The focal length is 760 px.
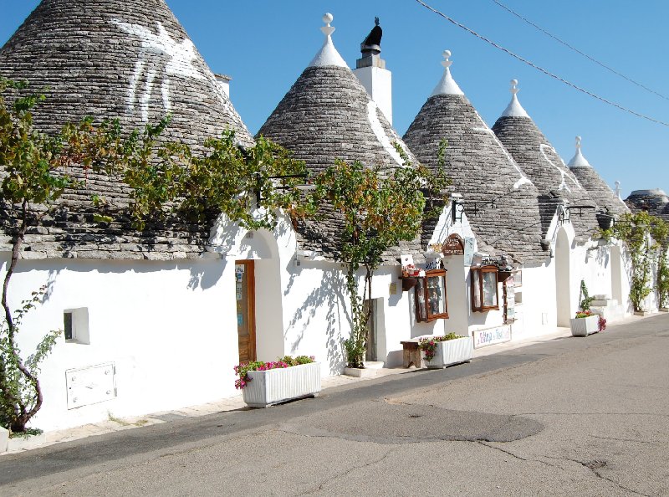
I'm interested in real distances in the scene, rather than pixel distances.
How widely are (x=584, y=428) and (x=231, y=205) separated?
6.43m

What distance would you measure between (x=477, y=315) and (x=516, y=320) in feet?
8.47

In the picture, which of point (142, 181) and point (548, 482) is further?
point (142, 181)

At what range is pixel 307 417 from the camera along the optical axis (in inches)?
410

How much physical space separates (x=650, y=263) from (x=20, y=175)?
26511 mm

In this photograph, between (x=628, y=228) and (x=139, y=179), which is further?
(x=628, y=228)

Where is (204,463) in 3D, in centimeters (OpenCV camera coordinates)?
(-136, 224, 797)

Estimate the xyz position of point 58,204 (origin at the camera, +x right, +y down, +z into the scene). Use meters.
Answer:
(-3.89, -0.62, 10.76)

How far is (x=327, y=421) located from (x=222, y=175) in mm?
4630

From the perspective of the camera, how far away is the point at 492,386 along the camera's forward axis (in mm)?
12961

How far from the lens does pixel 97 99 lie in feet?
45.2

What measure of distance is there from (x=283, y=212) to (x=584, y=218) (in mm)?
16285

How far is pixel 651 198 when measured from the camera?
38.2 metres

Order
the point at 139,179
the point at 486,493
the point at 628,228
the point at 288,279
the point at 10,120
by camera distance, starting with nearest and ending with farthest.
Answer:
the point at 486,493
the point at 10,120
the point at 139,179
the point at 288,279
the point at 628,228

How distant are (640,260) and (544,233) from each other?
823 centimetres

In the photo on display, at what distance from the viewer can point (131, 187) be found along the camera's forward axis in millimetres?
11406

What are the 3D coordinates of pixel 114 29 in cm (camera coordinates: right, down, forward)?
(-428, -426, 1491)

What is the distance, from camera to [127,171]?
1131cm

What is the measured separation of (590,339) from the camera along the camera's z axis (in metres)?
20.9

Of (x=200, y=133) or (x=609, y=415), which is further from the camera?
(x=200, y=133)

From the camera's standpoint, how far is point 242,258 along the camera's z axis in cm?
1327

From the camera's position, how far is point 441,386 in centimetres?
1309

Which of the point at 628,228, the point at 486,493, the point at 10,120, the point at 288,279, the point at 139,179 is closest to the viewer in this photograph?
the point at 486,493
